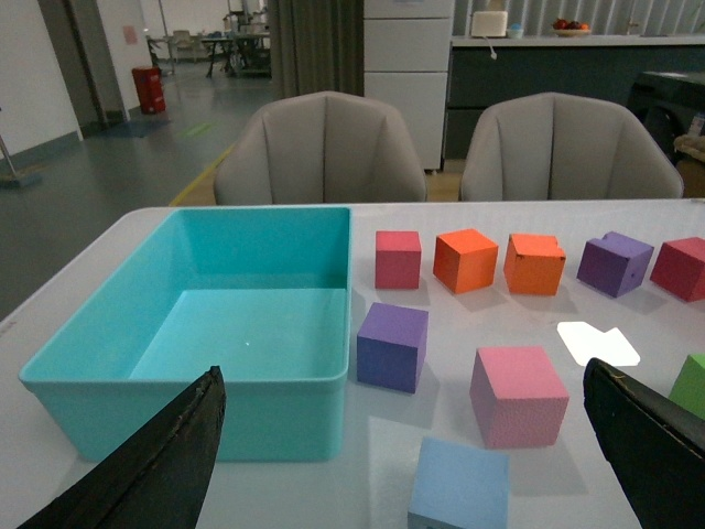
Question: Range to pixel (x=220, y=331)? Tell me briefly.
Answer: Pixel (x=220, y=331) lies at roughly 52.3 cm from the camera.

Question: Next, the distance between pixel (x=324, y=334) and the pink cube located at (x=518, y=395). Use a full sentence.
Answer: The 3D distance between pixel (x=324, y=334) and the pink cube located at (x=518, y=395) comes to 23.7 cm.

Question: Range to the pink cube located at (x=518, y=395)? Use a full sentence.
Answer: As far as I can tell, the pink cube located at (x=518, y=395) is 34.6 cm from the camera.

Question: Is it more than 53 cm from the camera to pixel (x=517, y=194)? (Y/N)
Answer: Y

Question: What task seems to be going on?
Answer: Probably putting blocks into a bin.

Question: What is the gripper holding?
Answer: The gripper isn't holding anything; its jaws are open.

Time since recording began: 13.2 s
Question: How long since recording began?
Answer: 13.2 seconds

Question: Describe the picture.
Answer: An open gripper is over a white table with a teal bin and colorful cubes, with two chairs and a kitchen area behind.

